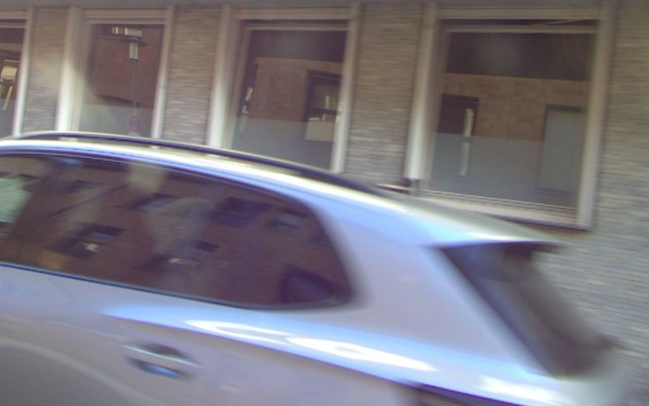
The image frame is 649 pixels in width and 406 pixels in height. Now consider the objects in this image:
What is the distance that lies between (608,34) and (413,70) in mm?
1329

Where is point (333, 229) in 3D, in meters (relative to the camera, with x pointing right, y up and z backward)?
(0.02, -0.07, -1.95)

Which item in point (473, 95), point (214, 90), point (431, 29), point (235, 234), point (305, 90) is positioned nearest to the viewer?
point (235, 234)

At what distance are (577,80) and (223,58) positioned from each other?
285 centimetres

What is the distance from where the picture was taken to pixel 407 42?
213 inches

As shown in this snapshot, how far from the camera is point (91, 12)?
6.62 meters

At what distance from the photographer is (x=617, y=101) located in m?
4.93

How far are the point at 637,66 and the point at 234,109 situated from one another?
318 centimetres

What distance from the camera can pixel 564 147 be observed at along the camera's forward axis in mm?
5391

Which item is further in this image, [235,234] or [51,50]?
[51,50]

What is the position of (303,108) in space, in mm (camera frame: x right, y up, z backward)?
(-281, 1107, -8265)

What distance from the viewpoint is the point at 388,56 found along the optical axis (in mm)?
5451

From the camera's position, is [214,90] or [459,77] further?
[459,77]

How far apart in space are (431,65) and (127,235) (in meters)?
3.59

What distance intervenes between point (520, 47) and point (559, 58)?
0.29 metres

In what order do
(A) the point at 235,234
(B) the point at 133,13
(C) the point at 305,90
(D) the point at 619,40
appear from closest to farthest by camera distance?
(A) the point at 235,234 < (D) the point at 619,40 < (B) the point at 133,13 < (C) the point at 305,90

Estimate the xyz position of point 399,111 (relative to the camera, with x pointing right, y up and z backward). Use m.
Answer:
(0.56, 0.68, -5.42)

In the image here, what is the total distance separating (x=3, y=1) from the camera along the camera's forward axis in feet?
21.6

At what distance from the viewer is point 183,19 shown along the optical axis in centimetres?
610

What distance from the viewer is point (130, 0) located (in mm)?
6137

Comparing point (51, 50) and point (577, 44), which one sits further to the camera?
point (51, 50)

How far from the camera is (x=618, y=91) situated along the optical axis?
4.92 meters

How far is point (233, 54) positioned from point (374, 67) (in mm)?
1371
